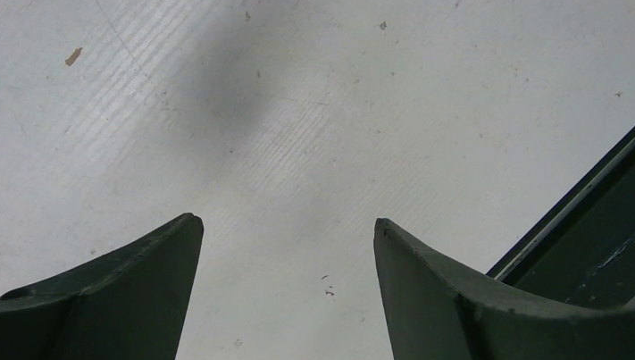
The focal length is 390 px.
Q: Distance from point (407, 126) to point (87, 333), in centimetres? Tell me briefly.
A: Approximately 24 centimeters.
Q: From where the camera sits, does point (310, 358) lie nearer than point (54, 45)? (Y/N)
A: N
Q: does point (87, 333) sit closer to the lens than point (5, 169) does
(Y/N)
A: Y
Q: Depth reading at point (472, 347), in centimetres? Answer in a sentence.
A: Point (472, 347) sits about 6 centimeters away.
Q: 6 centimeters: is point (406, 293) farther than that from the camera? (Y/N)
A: Y
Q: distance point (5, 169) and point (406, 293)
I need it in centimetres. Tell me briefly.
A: Approximately 24 centimeters.
